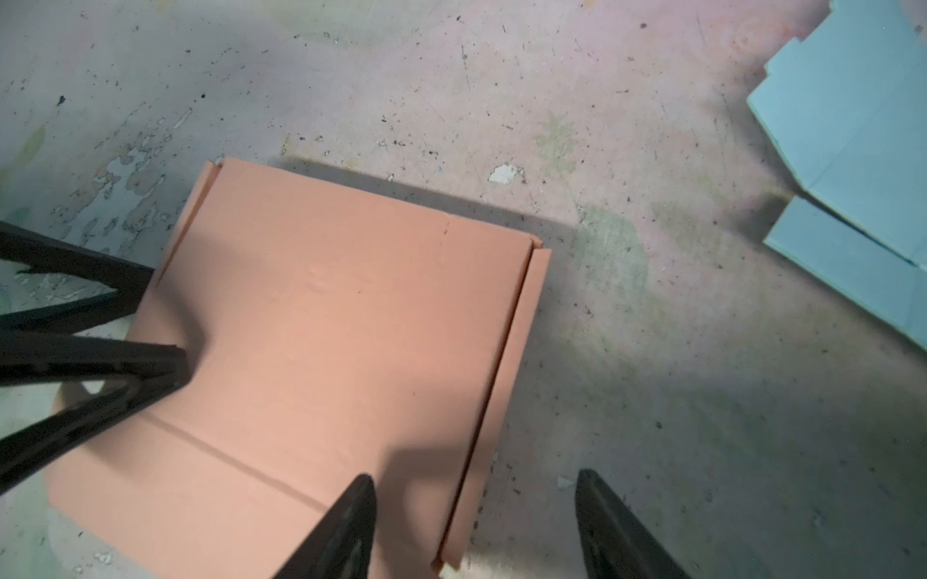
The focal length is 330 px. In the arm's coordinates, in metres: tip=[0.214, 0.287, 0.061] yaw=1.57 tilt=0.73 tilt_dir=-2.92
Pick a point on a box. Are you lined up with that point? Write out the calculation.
Box: at (345, 306)
Spot straight below the gripper: (471, 484)
Gap right in the picture ≈ -0.045 m
Gap up in the picture ≈ 0.054 m
Picture right, in the arm's axes = (cos(yaw), sin(yaw)) = (cos(1.57), sin(1.57)) = (0.001, 1.000)
Picture up, in the arm's axes = (-sin(yaw), cos(yaw)) = (-1.000, 0.001)
Move = gap right × picture right + gap up × picture up = -0.045 × (0.001, 1.000) + 0.054 × (-1.000, 0.001) = (-0.054, -0.045) m
Goal = tip + move = (0.214, 0.287) + (-0.054, -0.045) = (0.160, 0.242) m
Length of the move = √((-0.054)² + (-0.045)²) = 0.070 m
Lined up (within 0.02 m)? 0.070 ≥ 0.02, so no
